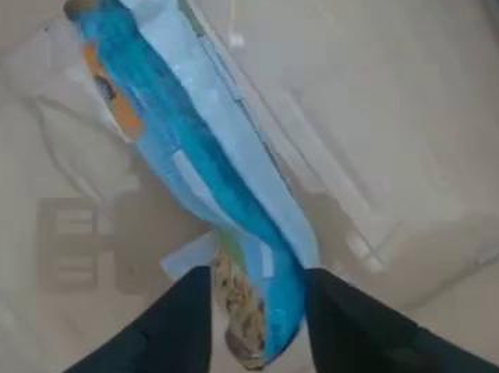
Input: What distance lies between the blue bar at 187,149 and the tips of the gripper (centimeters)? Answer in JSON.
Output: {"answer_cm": 4.0}
